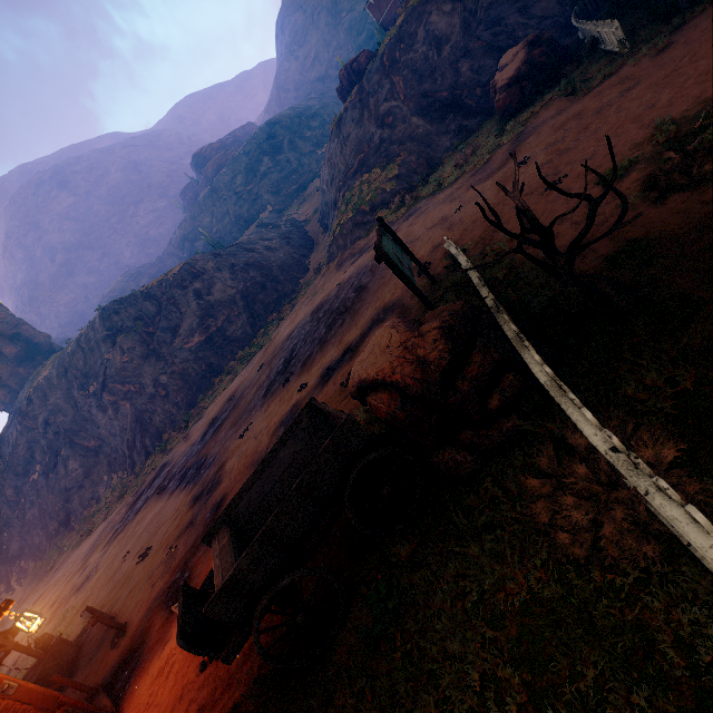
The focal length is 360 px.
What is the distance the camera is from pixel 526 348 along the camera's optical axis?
13.6ft

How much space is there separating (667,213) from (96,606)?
1945 centimetres

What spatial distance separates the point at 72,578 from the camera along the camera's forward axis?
19.8 metres

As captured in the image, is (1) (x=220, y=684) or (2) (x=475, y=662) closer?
(2) (x=475, y=662)

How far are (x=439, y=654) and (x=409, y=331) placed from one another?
3.47 meters

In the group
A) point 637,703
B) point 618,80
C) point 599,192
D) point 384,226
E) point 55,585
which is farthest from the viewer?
point 55,585

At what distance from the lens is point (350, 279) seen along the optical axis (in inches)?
763

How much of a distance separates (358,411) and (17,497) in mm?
48023

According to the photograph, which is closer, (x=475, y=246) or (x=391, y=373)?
(x=391, y=373)

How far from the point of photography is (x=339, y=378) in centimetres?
1023

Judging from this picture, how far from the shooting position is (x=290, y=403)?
12094 millimetres

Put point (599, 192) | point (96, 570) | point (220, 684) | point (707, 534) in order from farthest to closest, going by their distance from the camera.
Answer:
1. point (96, 570)
2. point (599, 192)
3. point (220, 684)
4. point (707, 534)

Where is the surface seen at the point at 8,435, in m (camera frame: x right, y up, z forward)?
(-42.36, -9.56, 43.38)

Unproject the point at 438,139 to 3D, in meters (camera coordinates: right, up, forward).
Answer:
(5.26, 13.93, 22.92)

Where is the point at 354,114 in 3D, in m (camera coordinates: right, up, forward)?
(-0.14, 19.97, 29.38)

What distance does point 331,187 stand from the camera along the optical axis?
33.0 metres

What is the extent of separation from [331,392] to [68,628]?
14.2m

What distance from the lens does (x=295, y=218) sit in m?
47.0

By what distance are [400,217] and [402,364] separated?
59.5ft

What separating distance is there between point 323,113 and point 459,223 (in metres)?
62.0

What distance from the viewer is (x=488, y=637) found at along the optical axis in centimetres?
325

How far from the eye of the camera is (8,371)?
162 ft

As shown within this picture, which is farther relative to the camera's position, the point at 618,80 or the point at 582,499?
the point at 618,80
